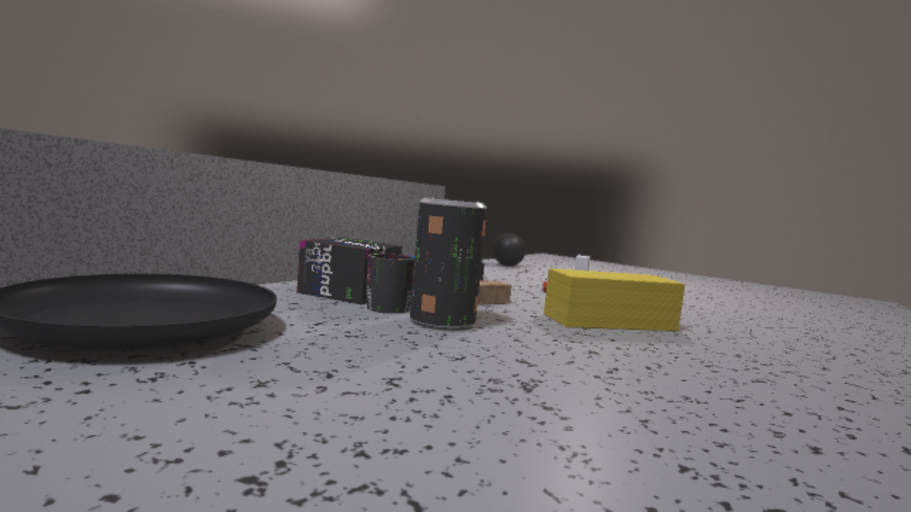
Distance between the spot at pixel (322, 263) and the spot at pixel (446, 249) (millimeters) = 175
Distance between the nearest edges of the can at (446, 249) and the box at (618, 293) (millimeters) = 101
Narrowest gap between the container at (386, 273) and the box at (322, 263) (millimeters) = 5
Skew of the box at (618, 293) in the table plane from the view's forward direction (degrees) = 76
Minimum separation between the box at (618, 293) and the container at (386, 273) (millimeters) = 157
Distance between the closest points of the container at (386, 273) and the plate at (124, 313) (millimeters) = 105
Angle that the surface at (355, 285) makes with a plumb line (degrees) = 0
